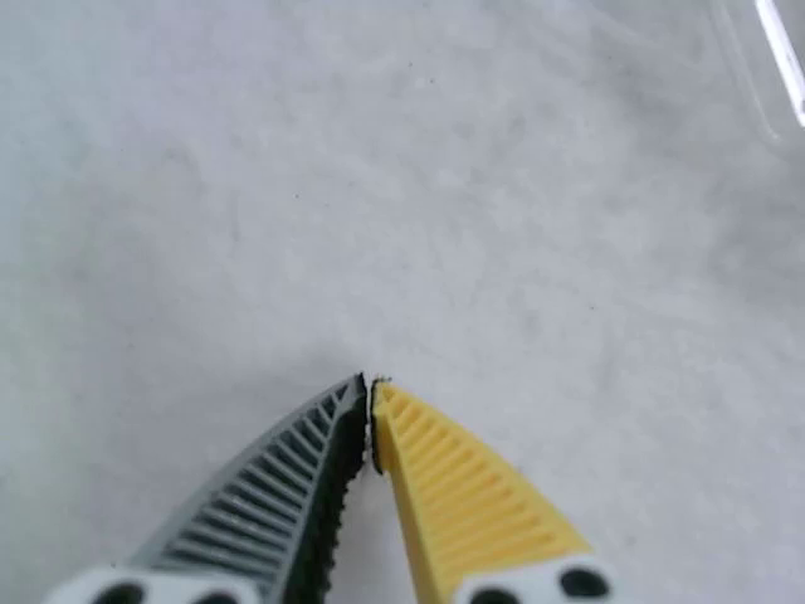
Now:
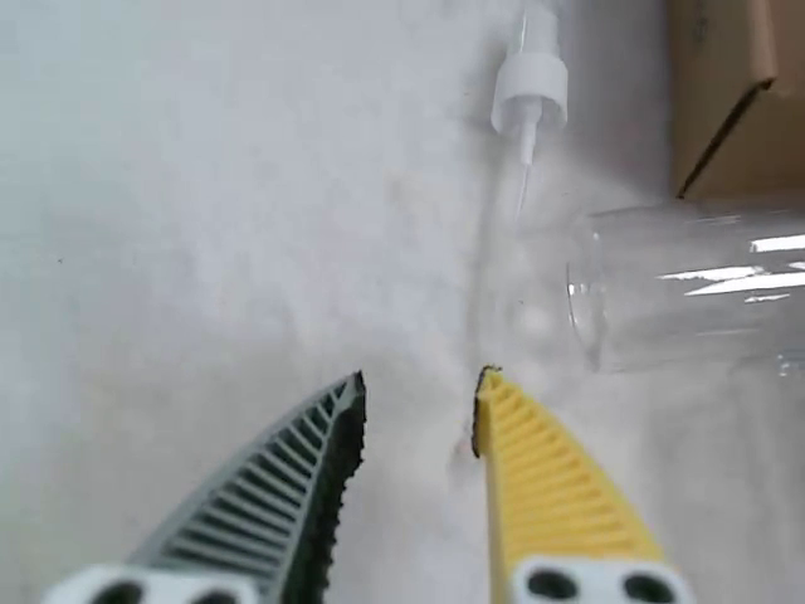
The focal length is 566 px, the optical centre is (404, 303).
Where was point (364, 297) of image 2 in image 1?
[264, 134]
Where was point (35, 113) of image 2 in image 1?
out of view
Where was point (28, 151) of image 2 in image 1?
out of view
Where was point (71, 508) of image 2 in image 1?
[17, 409]
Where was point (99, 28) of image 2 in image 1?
out of view
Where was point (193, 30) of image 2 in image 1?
out of view
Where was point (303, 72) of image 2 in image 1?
out of view
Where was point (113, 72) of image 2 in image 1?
out of view
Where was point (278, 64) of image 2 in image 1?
out of view
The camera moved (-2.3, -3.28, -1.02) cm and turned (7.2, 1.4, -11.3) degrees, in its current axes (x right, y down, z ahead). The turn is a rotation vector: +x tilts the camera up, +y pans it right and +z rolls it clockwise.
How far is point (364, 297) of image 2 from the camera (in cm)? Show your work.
Same point in image 1: (264, 134)
Lens distortion: small
With the camera's turn undone = (264, 134) rotated by (-7.2, -1.4, 11.3) degrees = (282, 183)
Shift in y = 183 − 297 = -114 px
Pixels from centre = 183 − 303 = -120 px
Depth = (focal length × move down − pixels from centre × move ahead) / shift = (566 × (-3.28) − (-120) × (-1.02)) / (-114) = (-1856.48 − 122.4) / (-114) = -1978.88 / (-114) = 17.4 cm
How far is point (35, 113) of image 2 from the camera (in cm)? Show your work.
Same point in image 1: out of view, so can't triangulate
Depth ≈ 21.7 cm
